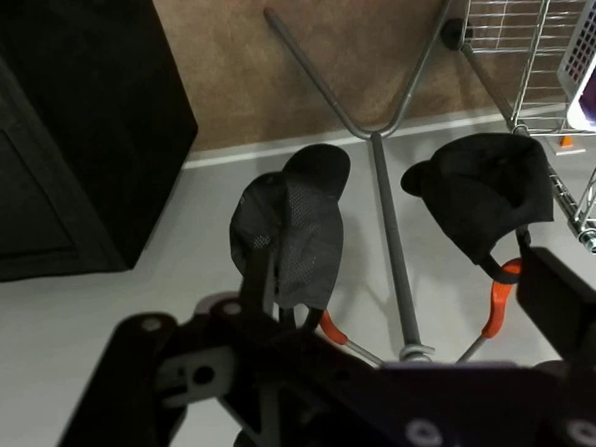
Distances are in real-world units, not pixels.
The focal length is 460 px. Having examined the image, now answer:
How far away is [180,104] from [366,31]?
64.6cm

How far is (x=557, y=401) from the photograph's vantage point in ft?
0.244

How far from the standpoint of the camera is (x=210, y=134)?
65.85 inches

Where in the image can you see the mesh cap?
(311,236)

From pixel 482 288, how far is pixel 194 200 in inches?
37.05

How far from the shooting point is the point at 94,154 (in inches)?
40.54

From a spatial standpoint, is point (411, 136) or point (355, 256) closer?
point (355, 256)

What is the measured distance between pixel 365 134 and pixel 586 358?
1237mm

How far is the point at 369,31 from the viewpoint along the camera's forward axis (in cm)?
141.9

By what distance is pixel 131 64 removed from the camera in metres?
1.232

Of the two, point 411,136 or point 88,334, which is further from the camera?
point 411,136

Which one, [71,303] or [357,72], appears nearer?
[71,303]

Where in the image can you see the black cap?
(485, 187)

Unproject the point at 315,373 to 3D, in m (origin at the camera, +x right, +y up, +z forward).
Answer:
(0.003, -0.028, 0.085)

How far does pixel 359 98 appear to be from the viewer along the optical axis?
1554mm

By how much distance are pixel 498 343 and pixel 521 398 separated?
0.894m

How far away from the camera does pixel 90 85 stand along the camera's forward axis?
3.405ft

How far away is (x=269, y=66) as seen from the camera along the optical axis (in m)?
1.501

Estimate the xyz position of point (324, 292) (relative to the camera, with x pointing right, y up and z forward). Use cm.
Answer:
(3.1, -8.0, 53.2)
